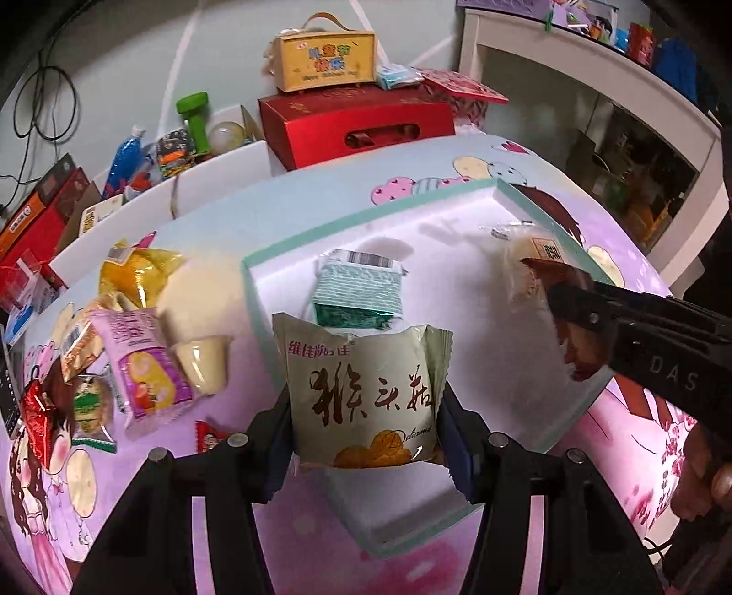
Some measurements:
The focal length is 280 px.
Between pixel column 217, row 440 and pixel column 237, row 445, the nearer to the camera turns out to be pixel column 237, row 445.
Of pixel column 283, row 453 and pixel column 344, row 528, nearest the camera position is pixel column 283, row 453.
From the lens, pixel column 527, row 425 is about 16 centimeters away.
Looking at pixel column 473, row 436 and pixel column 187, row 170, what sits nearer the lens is pixel column 473, row 436.
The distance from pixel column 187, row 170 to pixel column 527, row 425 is 46 centimeters.
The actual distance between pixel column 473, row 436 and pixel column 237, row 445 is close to 7 centimeters.
